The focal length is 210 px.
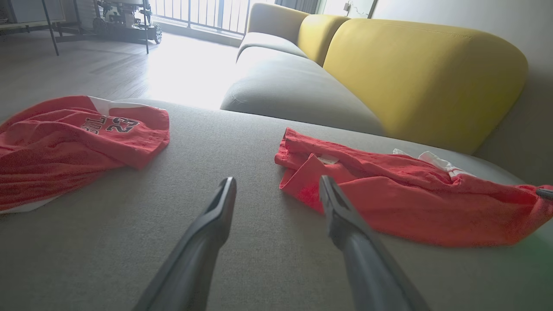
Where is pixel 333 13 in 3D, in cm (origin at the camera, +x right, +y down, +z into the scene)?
(63.7, -148.3, 226.4)

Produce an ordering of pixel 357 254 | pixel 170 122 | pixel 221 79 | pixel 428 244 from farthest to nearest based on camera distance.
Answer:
pixel 221 79 > pixel 170 122 > pixel 428 244 > pixel 357 254

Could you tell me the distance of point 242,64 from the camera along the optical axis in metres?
0.97

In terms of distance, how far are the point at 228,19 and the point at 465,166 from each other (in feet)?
11.83

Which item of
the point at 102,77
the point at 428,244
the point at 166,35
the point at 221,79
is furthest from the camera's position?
the point at 166,35

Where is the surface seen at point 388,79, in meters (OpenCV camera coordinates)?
(0.437, -0.269, 0.802)

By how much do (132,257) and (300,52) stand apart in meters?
1.81

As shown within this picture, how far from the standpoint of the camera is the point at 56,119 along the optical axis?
0.27 metres

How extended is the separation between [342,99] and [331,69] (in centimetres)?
64.0

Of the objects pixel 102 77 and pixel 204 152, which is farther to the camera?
pixel 102 77

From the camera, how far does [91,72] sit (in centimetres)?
139.0

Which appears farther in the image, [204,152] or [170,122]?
[170,122]

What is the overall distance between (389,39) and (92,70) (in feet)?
5.98

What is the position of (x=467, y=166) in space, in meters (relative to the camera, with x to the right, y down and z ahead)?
(0.460, 0.042, 0.486)

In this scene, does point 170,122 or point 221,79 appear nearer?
point 170,122

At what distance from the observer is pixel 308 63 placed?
126.6 cm

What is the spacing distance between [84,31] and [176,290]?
3.13 metres

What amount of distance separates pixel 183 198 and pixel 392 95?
0.79 meters

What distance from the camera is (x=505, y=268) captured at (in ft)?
0.79

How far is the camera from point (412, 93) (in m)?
0.68

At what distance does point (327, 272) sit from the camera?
0.20 meters

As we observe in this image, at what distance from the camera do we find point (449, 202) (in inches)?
10.71

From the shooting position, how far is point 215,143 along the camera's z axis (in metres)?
0.33
